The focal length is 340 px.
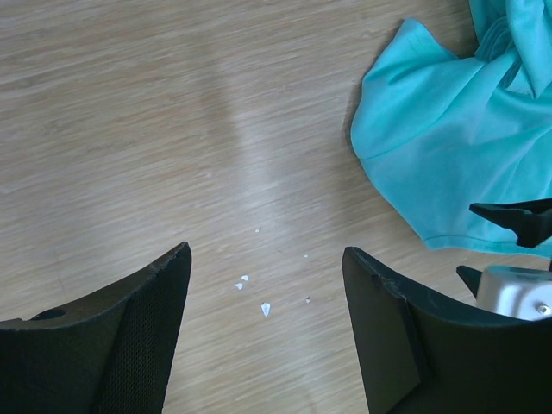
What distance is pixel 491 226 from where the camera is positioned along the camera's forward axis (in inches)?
15.00

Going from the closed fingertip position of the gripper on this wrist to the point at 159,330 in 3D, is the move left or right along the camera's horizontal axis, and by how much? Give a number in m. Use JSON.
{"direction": "left", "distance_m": 0.033}

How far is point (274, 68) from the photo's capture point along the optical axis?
286 millimetres

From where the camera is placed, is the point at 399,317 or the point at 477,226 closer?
the point at 399,317

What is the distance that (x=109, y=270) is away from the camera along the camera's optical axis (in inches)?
12.06

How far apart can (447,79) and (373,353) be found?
258mm

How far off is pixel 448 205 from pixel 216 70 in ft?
0.889

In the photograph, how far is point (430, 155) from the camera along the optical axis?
33.8 cm

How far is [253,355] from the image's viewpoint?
0.374 meters

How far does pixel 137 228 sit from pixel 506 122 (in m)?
0.353

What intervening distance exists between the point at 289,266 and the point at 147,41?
0.775ft

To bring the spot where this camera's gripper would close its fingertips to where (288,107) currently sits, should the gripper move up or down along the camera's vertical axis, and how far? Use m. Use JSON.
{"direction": "up", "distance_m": 0.108}

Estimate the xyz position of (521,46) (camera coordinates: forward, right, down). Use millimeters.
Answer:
(264, 192, -128)

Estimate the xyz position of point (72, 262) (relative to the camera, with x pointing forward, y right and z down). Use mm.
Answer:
(297, -180, 47)

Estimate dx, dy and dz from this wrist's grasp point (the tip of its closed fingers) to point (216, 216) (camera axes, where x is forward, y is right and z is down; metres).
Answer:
(0.165, -0.052, -0.011)

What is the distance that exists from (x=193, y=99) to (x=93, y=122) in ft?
0.264

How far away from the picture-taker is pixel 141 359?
0.091m

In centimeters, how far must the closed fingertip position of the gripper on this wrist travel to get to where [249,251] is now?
18.7

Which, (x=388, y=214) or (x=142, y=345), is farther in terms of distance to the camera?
(x=388, y=214)

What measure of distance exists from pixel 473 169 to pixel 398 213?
89 mm

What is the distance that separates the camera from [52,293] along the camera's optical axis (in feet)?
0.987

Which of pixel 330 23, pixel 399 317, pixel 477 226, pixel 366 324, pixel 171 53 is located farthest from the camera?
pixel 477 226

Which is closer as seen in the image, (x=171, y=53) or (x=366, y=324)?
(x=366, y=324)

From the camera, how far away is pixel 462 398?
0.206 ft

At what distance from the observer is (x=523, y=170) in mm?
364

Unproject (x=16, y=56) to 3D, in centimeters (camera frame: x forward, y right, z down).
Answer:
(24.2, -18.8, -11.0)

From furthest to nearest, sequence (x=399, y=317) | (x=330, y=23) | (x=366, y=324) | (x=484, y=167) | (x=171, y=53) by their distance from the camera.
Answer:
1. (x=484, y=167)
2. (x=330, y=23)
3. (x=171, y=53)
4. (x=366, y=324)
5. (x=399, y=317)
